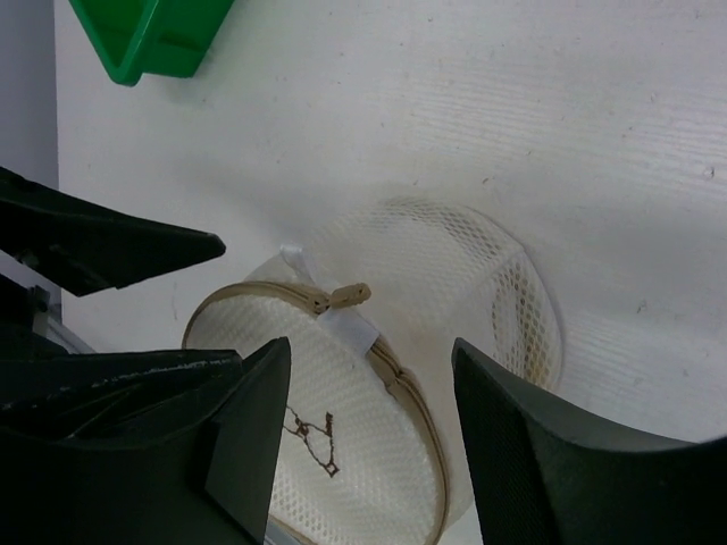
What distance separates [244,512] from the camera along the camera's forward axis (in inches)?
3.72

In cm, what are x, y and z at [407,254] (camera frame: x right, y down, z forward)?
(1.7, -1.2, 21.5)

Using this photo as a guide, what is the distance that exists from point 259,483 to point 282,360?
35 mm

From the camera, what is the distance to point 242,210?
1.201 feet

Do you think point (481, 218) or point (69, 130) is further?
point (69, 130)

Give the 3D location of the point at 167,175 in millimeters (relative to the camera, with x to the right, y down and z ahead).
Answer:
(-194, -99, 420)

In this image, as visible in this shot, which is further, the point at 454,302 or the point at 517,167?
the point at 517,167

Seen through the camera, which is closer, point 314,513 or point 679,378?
point 679,378

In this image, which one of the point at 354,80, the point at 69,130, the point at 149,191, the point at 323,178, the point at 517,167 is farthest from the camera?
the point at 69,130

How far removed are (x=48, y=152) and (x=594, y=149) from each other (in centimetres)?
63.4

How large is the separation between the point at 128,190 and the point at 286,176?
0.232 metres

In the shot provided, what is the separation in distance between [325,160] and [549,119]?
149 mm

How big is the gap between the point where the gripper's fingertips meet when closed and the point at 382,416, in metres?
0.046

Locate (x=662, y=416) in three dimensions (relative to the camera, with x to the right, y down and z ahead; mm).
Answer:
(141, 66, 215)

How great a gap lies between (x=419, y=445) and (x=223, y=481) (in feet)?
0.352

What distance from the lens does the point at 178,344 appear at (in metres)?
0.452

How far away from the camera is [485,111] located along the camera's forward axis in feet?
0.796

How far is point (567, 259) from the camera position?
9.05 inches

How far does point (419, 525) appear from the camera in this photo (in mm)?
193

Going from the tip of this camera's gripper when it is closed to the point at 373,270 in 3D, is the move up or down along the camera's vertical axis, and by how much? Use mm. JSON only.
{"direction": "up", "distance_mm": 22}

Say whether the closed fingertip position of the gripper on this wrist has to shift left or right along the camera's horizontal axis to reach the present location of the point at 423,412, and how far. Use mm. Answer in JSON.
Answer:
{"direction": "right", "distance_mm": 21}

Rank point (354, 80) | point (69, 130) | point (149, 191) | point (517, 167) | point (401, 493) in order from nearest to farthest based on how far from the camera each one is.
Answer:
1. point (401, 493)
2. point (517, 167)
3. point (354, 80)
4. point (149, 191)
5. point (69, 130)

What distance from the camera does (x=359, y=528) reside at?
220 millimetres

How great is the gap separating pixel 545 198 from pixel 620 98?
0.056 metres

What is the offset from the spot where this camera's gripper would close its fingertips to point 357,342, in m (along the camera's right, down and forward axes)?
(-0.005, 0.007, 0.025)

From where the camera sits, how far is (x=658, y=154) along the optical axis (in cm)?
20.1

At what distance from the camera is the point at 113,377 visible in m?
0.151
